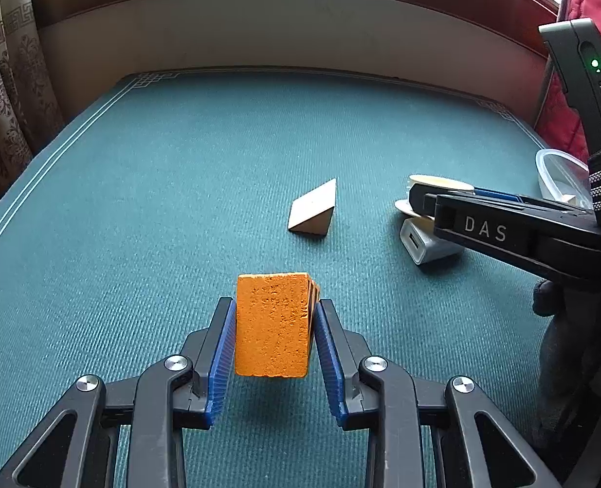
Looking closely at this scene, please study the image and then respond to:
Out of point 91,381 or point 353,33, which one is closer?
point 91,381

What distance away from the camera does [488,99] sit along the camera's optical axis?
48.2 centimetres

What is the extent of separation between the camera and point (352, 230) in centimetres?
21.3

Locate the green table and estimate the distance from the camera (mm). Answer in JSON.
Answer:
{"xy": [127, 200], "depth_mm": 214}

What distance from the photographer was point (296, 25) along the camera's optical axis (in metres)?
0.404

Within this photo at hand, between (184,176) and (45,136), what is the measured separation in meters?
0.539

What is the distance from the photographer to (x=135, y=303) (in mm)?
158

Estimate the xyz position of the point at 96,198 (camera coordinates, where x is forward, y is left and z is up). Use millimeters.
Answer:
(214, 177, 38)

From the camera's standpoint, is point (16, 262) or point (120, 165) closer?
point (16, 262)

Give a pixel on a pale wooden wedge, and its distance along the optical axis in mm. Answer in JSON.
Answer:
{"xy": [315, 210], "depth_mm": 197}

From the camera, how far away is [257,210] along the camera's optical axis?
21.9 cm

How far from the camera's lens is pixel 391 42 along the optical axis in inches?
16.67

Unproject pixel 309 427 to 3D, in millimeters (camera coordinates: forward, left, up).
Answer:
(126, -6, -89)

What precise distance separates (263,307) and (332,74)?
1.506 ft

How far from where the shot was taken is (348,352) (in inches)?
3.47

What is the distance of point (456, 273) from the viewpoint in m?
0.194

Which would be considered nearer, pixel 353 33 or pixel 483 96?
pixel 353 33

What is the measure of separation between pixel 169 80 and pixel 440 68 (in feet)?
1.615

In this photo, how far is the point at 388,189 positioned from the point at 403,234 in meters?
0.059
